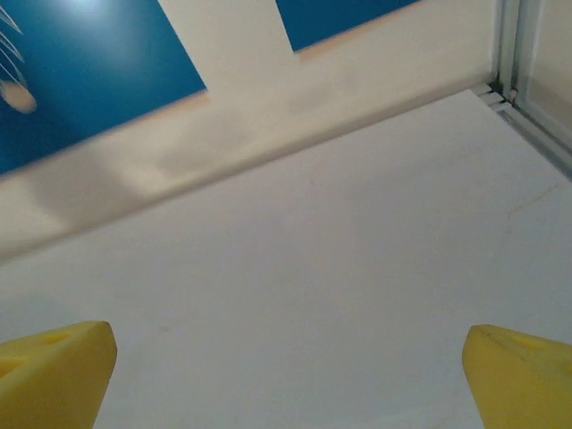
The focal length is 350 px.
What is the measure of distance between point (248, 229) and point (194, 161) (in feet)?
0.56

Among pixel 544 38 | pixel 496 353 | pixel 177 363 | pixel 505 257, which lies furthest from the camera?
pixel 544 38

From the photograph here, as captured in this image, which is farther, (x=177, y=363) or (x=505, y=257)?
(x=177, y=363)

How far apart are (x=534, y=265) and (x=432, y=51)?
1.038 feet

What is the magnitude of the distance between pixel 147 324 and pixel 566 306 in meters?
0.41

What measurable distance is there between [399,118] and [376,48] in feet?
0.32

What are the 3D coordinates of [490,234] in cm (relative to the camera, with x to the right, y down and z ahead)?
(19.4, 1.9, 32.8)

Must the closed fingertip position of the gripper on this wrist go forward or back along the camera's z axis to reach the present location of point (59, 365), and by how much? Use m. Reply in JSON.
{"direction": "back", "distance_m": 0.022}

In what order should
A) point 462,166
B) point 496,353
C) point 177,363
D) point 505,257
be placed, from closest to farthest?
point 496,353
point 505,257
point 177,363
point 462,166

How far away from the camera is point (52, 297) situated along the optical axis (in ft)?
1.65

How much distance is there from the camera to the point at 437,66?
48.5 centimetres

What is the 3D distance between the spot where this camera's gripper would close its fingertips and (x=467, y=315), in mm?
252

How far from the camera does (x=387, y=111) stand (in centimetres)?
52.4

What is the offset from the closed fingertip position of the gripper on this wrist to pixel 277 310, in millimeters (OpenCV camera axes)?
(-8, 64, 263)

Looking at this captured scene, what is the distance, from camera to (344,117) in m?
0.52

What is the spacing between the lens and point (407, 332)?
0.30 meters

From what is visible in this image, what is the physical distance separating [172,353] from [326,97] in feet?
1.25

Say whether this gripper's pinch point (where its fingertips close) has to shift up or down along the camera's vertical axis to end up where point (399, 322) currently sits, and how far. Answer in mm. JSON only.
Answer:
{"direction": "down", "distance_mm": 60}

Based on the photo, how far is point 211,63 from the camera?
449mm

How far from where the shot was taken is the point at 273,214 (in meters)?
0.45

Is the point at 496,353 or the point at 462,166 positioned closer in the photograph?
the point at 496,353

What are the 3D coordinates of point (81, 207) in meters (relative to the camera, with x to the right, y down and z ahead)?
(-0.343, -0.011, 0.590)

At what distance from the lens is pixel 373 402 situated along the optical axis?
10.73 inches

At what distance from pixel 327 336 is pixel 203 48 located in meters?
0.37

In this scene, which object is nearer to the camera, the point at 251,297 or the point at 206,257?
the point at 251,297

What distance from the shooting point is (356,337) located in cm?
31.1

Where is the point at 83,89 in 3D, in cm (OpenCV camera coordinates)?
(-26.3, -16.4, 45.6)
